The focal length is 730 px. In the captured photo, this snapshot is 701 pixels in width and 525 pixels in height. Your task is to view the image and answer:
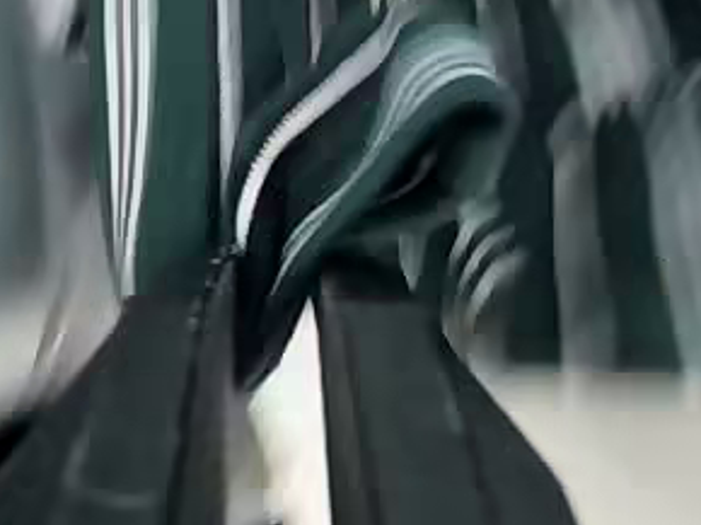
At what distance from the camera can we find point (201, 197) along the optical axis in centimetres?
9.9

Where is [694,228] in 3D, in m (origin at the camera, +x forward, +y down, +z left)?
(0.129, -0.006, -0.055)

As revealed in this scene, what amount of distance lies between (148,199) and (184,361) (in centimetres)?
3.6

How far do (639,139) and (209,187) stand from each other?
7.8 cm

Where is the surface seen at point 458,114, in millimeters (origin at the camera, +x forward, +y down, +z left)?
(104, -20, -14)

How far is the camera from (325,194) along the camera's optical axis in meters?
0.097

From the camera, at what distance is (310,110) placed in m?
0.102

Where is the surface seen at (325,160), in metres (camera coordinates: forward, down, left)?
(0.100, -0.014, 0.004)

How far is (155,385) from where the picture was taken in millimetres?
65

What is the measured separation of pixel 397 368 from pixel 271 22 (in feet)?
0.219

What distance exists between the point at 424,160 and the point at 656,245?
0.049 meters

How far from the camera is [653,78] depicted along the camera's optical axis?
0.139 m

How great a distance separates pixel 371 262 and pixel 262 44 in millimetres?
44

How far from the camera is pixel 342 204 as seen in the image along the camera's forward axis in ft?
0.315

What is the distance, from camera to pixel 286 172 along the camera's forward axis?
100 mm

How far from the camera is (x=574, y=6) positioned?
0.143 m

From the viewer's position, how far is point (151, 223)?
96 millimetres
